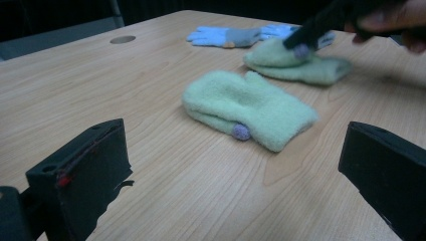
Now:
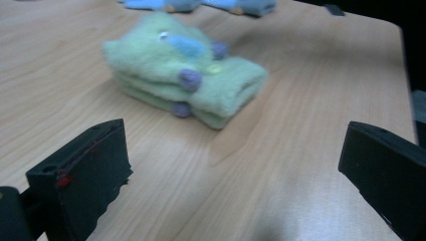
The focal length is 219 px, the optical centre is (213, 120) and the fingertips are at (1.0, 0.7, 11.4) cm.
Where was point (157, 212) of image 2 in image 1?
[212, 221]
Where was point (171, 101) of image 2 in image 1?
[231, 125]
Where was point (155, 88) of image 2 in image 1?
[214, 119]
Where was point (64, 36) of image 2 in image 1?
[144, 69]
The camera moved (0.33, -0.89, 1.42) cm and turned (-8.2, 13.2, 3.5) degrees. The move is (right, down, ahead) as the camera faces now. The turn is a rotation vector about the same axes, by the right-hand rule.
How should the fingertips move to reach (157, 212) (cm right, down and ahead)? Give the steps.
Match in image 1: (212, 221)
Lens distortion: small
Without the rotation = (212, 221) rotated by (8.2, -13.2, -3.5) degrees = (167, 188)
Shift in y = 188 - 212 = -24 px
Pixels from centre = 188 - 120 = 68 px
Depth = (focal length × move down - pixels from centre × move ahead) / shift = (219 × (-0.89) - 68 × 1.42) / (-24) = (-194.91 - 96.56) / (-24) = -291.47 / (-24) = 12.1 cm
Right of the camera = (x - centre x) × depth / focal length = (157 - 213) × 12.1 / 219 = -3.1 cm
Down from the camera = (y - centre y) × depth / focal length = (212 - 120) × 12.1 / 219 = 5.1 cm
Offset = (right, down, depth) - fingertips = (-3.1, 5.1, 12.1) - (1.0, 0.7, 11.4) = (-4.1, 4.4, 0.7) cm
Between the fingers? no
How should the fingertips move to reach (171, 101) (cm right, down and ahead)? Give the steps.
Match in image 1: (231, 125)
Lens distortion: small
Without the rotation = (231, 125) rotated by (8.2, -13.2, -3.5) degrees = (179, 94)
Shift in x = 179 - 171 = 8 px, too small to triangulate
Estimated depth ≈ 16.9 cm
Right of the camera = (x - centre x) × depth / focal length = (171 - 213) × 16.9 / 219 = -3.2 cm
Down from the camera = (y - centre y) × depth / focal length = (101 - 120) × 16.9 / 219 = -1.5 cm
Offset = (right, down, depth) - fingertips = (-3.2, -1.5, 16.9) - (1.0, 0.7, 11.4) = (-4.2, -2.2, 5.5) cm
Between the fingers? no
